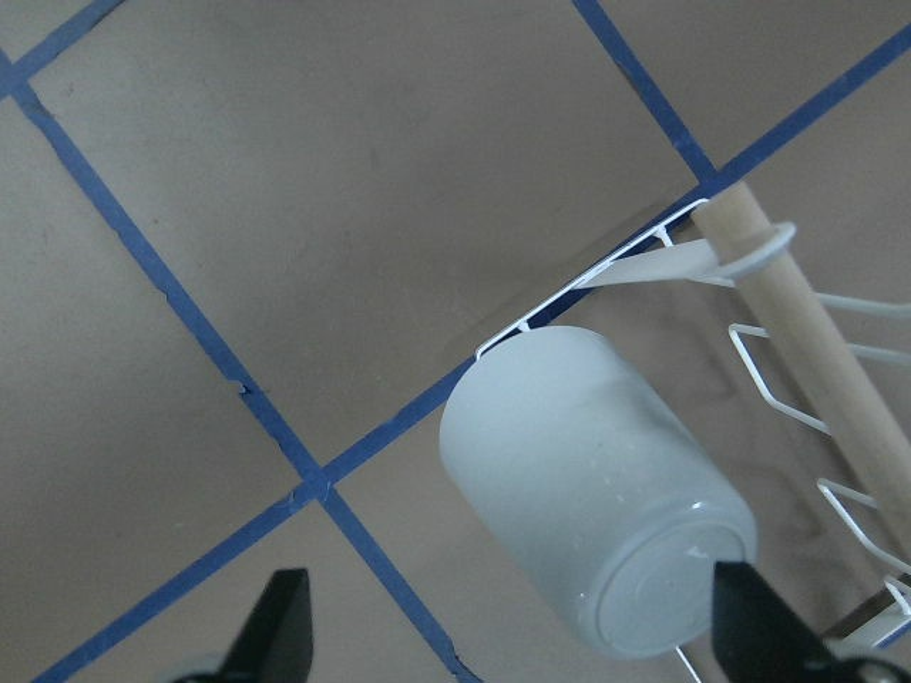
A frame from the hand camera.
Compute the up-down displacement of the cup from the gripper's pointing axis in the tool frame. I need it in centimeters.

up 2.1

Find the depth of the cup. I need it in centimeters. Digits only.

17.3

